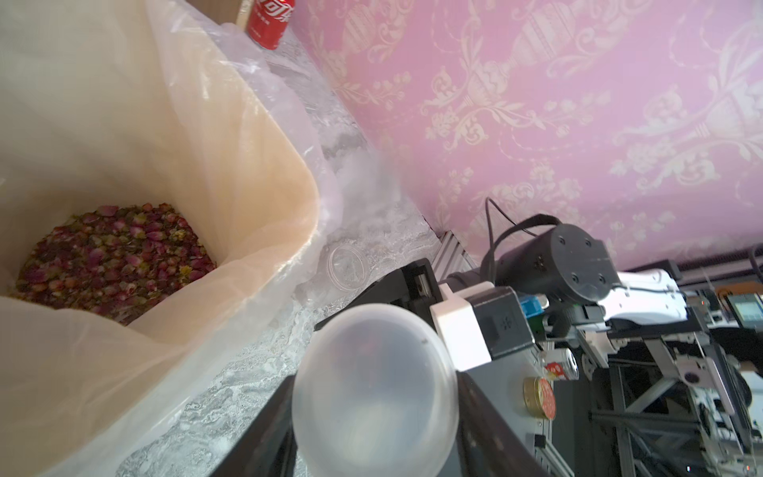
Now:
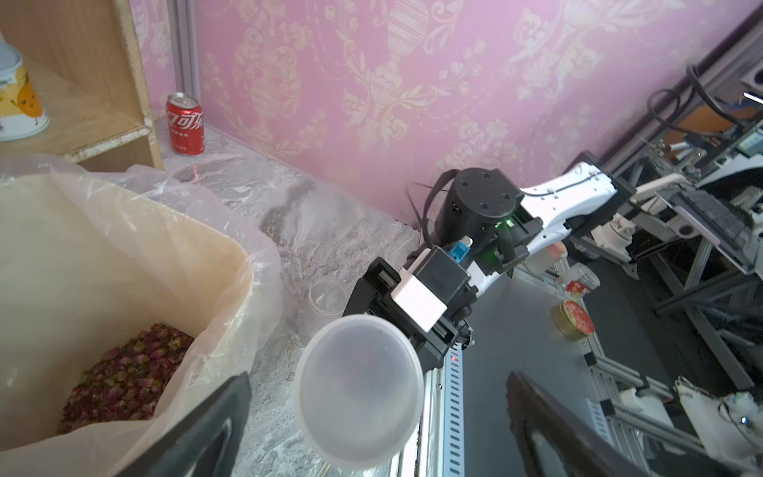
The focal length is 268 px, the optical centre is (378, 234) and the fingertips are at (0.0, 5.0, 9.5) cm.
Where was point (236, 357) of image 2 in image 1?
[273, 307]
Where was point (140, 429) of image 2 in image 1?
[147, 350]
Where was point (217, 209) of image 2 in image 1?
[304, 125]
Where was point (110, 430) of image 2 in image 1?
[104, 330]
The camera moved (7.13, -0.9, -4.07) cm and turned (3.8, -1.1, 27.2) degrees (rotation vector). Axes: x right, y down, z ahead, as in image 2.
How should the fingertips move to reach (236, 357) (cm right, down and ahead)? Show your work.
Same point in image 1: (273, 307)
Lens distortion: small
With the camera's turn undone = (273, 307) rotated by (-3.8, 1.1, -27.2) degrees = (326, 365)
Parallax in x = 326 - 236 = 90 px
Pixels from centre = 326 - 378 = -52 px
Depth = (focal length * move right - pixels from centre * move ahead) / parallax = (268 * 7.13 - (-52) * (-4.07)) / 90 = (1910.84 - 211.64) / 90 = 1699.2 / 90 = 18.9 cm
Right of the camera: about -10.0 cm
Down from the camera: about 8.1 cm
From the fingertips = (right, down, depth) - fingertips = (-10.0, 8.1, 18.9) - (0.0, 5.0, 9.5) = (-10.0, 3.1, 9.4) cm
Would the fingertips close on that exact spot? no
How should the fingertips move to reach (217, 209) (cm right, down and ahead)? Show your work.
Same point in image 1: (304, 125)
Lens distortion: small
With the camera's turn undone = (304, 125) rotated by (-3.8, 1.1, -27.2) degrees = (274, 188)
Parallax in x = 274 - 217 = 57 px
Pixels from centre = 274 - 378 = -104 px
Depth = (focal length * move right - pixels from centre * move ahead) / parallax = (268 * 7.13 - (-104) * (-4.07)) / 57 = (1910.84 - 423.28) / 57 = 1487.56 / 57 = 26.1 cm
Right of the camera: about -15.6 cm
Down from the camera: about -2.3 cm
From the fingertips = (right, down, depth) - fingertips = (-15.6, -2.3, 26.1) - (0.0, 5.0, 9.5) = (-15.6, -7.3, 16.6) cm
Would the fingertips close on that exact spot? no
